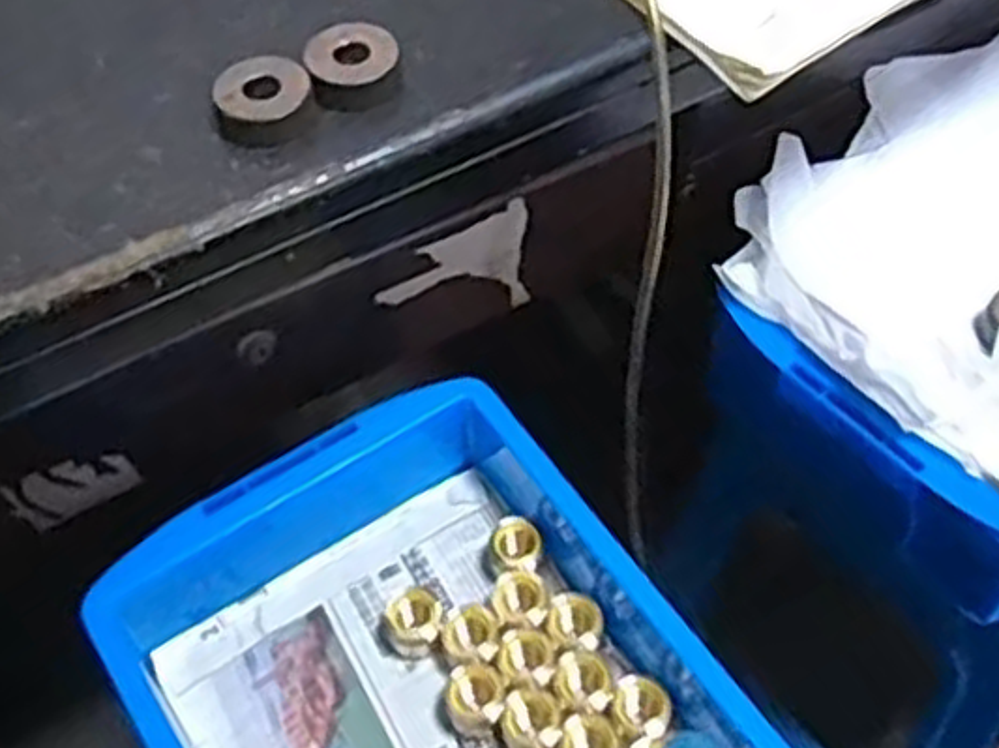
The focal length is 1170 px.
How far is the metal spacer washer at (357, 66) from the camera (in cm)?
51.4
